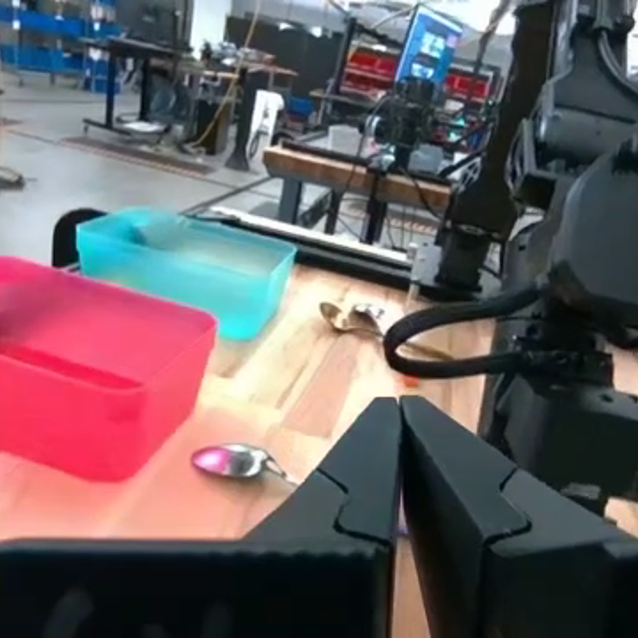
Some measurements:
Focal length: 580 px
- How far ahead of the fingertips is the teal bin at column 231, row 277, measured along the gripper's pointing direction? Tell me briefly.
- Roughly 39 centimetres ahead of the tips.
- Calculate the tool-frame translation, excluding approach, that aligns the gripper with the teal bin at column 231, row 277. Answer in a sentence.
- Move the gripper 12 centimetres left and 8 centimetres down.
